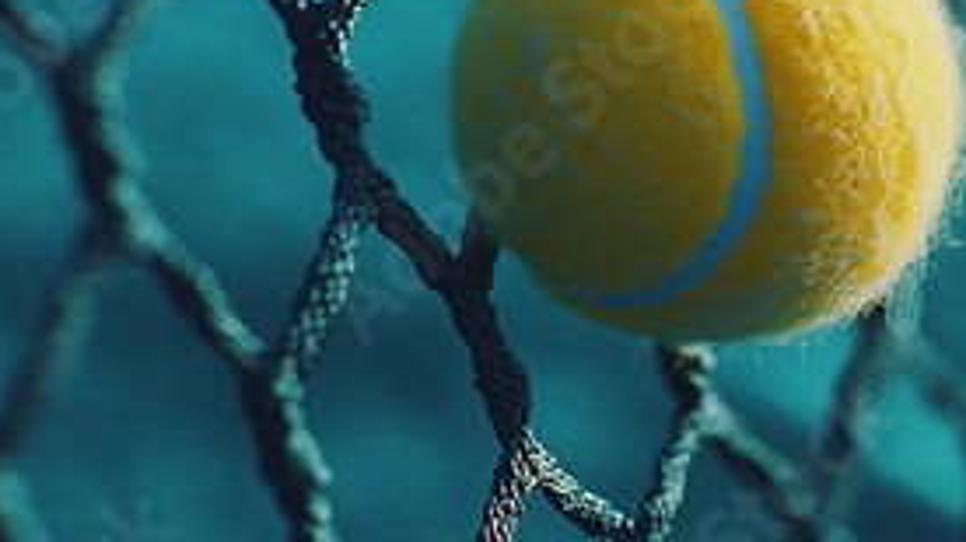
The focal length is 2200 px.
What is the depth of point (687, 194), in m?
0.283
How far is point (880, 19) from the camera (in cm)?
29.3
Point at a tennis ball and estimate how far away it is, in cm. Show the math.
Location: (712, 99)
Opposite edges: (456, 64), (964, 131)
Size in pixels = √((964 − 456)² + (131 − 64)²) = 512 px
Physical size ≈ 6.7 cm
Distance = focal length × physical size ÷ size in pixels = 2200 × 6.7 ÷ 512 = 28.8 cm
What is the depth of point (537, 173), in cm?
28.7
